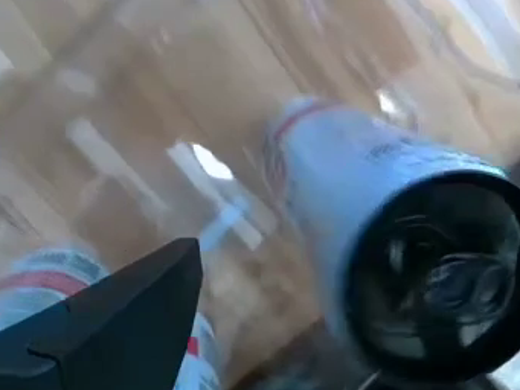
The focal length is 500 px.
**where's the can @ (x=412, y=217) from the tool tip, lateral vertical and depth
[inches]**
0.4 inches to the right, 0.3 inches up, 0.2 inches forward.

